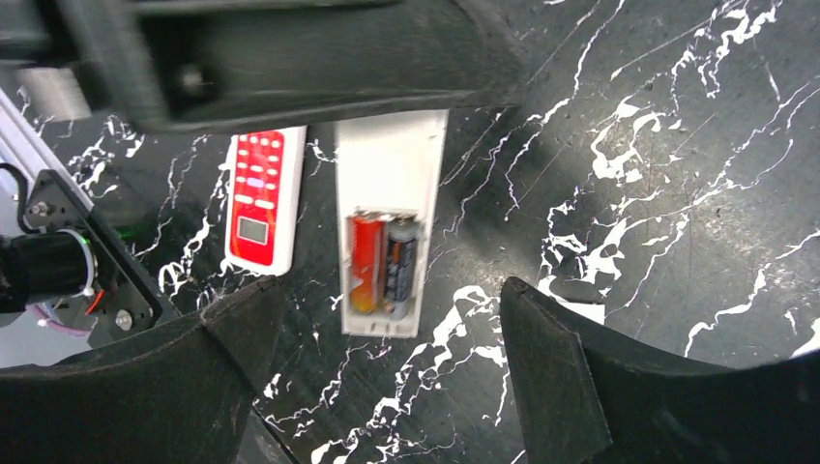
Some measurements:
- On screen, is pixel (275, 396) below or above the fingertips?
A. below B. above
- A
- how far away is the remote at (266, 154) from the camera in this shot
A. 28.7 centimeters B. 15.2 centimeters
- A
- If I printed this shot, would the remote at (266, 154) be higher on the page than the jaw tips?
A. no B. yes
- B
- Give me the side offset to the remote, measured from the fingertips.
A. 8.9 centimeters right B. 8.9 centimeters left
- B
